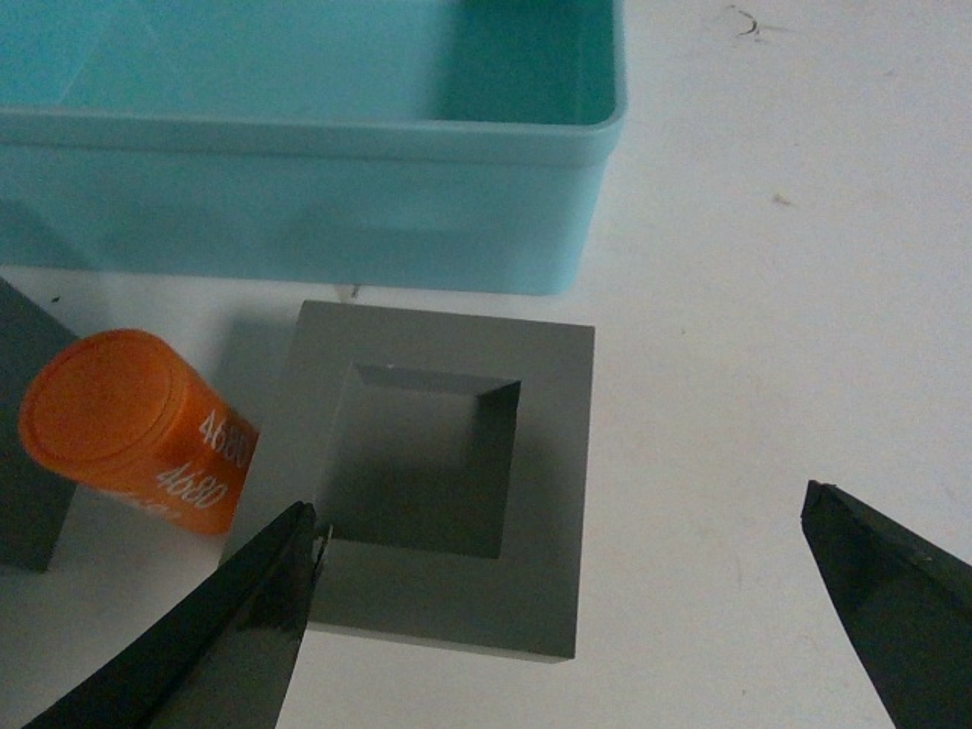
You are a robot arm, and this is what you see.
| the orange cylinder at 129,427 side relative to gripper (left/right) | Left. |
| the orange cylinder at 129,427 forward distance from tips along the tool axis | 6.1 cm. |
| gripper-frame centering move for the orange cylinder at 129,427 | Left by 10.8 cm; down by 2.8 cm. |
